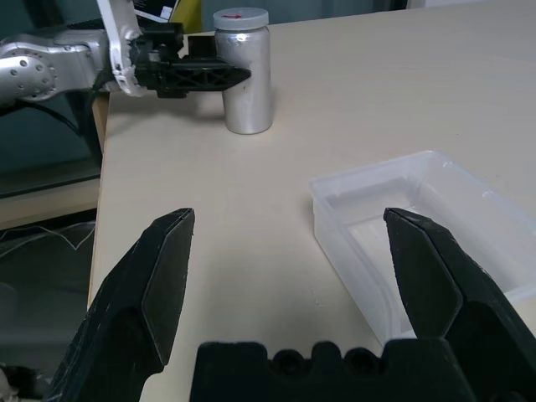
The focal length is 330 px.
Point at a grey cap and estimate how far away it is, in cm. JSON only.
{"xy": [240, 18], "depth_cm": 30.0}
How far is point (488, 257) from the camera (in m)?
0.21
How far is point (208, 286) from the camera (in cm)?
20.3
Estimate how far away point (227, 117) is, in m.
0.36
